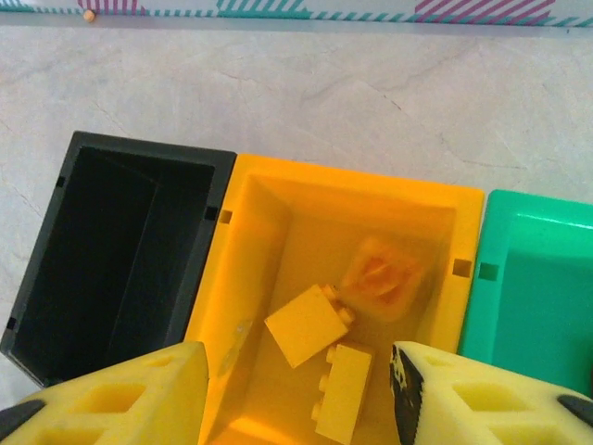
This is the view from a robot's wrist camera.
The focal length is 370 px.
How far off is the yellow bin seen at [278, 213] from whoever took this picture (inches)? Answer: 9.1 inches.
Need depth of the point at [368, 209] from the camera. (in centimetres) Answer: 19.5 centimetres.
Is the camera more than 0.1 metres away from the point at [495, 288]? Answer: Yes.
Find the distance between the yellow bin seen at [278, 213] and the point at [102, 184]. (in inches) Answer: 4.9 inches.
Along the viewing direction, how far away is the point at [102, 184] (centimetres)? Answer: 24.8 centimetres.
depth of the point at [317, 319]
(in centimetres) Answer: 20.6 centimetres.
